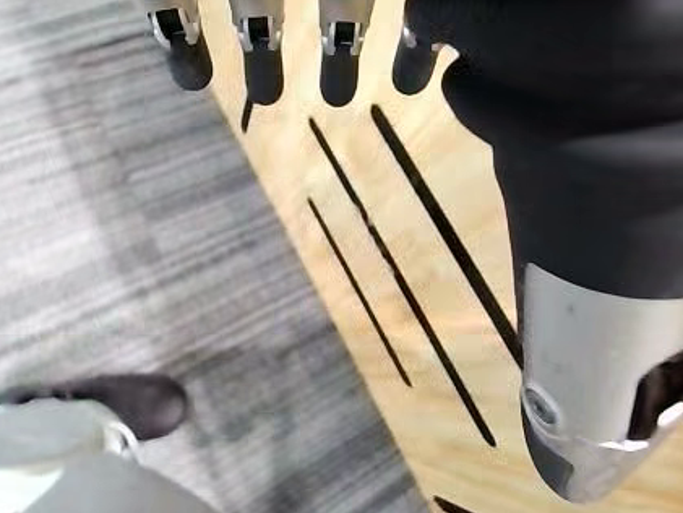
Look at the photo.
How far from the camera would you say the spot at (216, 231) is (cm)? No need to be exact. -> The camera is 67 cm from the spot at (216, 231).
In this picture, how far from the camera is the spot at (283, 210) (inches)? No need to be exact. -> 23 in.
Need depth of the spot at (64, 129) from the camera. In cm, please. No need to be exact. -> It's roughly 64 cm from the lens.
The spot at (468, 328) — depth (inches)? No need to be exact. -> Depth: 15 in.
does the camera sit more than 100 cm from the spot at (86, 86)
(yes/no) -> no
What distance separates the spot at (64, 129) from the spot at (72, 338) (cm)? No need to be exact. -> roughly 28 cm
